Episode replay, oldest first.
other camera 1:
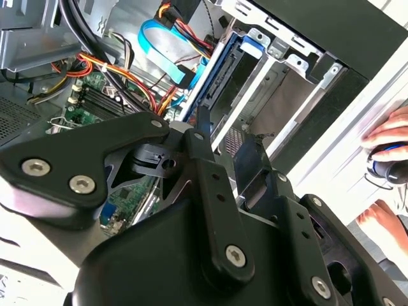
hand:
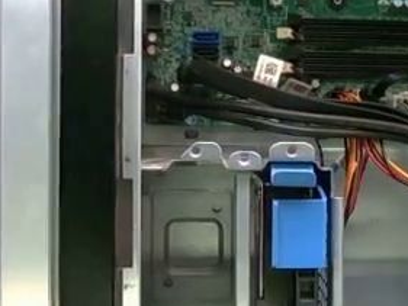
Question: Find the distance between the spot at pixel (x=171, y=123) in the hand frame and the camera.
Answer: 356 millimeters

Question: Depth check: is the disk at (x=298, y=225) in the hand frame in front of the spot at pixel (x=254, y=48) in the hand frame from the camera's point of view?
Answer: yes

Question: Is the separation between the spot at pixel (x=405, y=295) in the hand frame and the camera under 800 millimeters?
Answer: yes

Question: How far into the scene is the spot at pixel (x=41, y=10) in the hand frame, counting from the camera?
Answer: 377 millimeters

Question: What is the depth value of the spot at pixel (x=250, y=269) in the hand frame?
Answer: 221 millimeters

